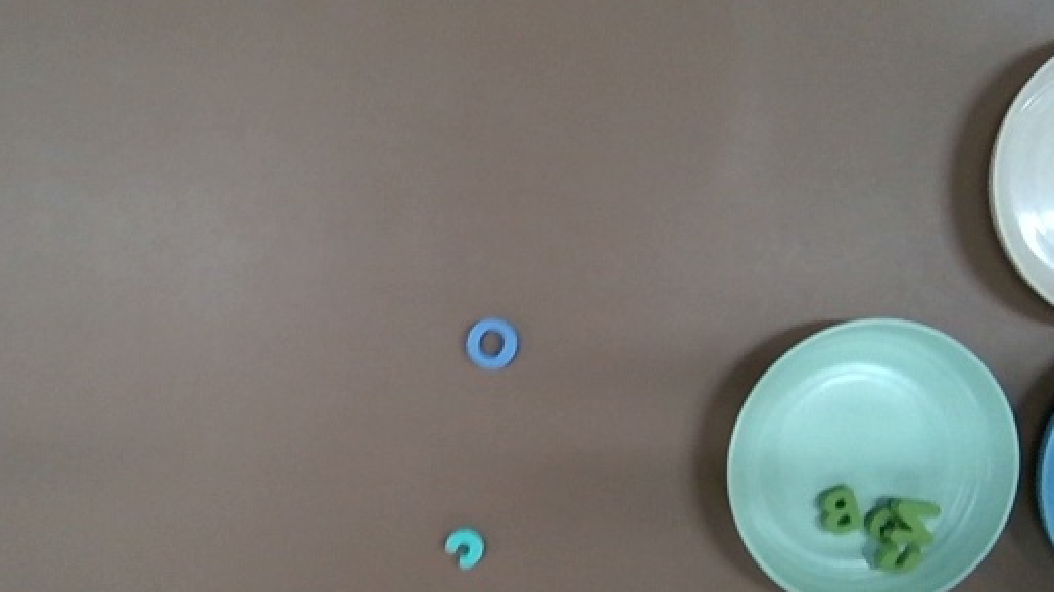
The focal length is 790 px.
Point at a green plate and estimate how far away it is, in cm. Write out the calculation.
Location: (881, 407)
Edge pixels: (728, 466), (1018, 466)
Apparent size = 1018 - 728 = 290 px
Real size ≈ 19.9 cm
Distance from the camera = focal length × real size / apparent size = 790 × 19.9 / 290 = 54.2 cm
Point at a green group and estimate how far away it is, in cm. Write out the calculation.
Location: (895, 523)
Edge pixels: (821, 519), (930, 540)
Apparent size = √((930 - 821)² + (540 - 519)²) = 111 px
Real size ≈ 7.6 cm
Distance from the camera = focal length × real size / apparent size = 790 × 7.6 / 111 = 54.1 cm
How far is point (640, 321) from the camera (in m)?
0.532
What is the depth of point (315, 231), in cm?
51.9
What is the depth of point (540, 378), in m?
0.532
